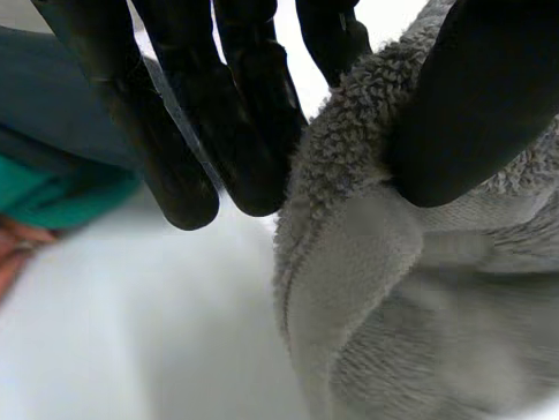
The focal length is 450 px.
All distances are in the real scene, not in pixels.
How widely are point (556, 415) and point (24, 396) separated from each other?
25.0 centimetres

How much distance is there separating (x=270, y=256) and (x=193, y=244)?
5.4cm

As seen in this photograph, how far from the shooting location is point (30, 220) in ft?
0.977

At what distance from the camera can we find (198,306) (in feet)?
0.822

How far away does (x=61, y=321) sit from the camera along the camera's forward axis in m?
0.267

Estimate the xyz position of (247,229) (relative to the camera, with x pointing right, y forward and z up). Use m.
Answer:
(-0.020, 0.284, -0.012)

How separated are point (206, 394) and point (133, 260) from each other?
111 millimetres

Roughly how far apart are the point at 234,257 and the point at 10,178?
0.446 ft

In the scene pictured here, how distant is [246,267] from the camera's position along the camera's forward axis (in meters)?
0.263

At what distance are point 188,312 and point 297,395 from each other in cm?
8.0

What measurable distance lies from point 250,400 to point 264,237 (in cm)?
10.0

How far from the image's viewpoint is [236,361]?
221 mm

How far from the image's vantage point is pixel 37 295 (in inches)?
11.32

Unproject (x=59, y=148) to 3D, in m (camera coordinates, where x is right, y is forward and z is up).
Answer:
(-0.123, 0.262, 0.034)

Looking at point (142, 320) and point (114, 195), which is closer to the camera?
point (142, 320)

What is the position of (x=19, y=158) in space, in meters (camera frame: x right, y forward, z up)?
(-0.149, 0.270, 0.029)

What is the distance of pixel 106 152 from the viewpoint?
0.860ft

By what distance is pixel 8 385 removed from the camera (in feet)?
0.802

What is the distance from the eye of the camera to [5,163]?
0.267 m

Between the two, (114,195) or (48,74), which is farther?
(114,195)
